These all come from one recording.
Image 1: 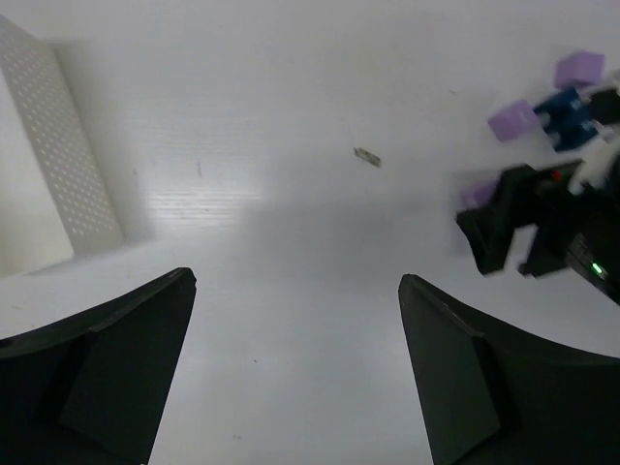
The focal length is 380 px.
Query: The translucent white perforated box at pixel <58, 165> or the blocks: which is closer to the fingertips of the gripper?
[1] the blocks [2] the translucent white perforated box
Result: [2]
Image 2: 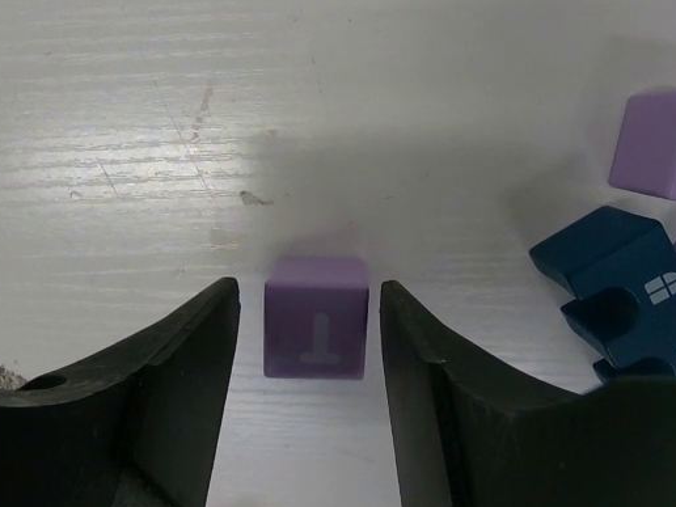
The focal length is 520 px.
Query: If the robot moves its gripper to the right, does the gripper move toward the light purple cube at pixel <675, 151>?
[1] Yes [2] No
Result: [1]
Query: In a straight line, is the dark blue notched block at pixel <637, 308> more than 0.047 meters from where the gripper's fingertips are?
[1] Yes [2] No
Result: [1]
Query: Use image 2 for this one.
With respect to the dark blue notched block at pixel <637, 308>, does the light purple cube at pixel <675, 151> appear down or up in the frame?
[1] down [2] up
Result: [2]
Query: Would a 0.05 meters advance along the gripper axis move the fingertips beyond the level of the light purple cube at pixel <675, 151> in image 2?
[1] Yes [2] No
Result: [1]
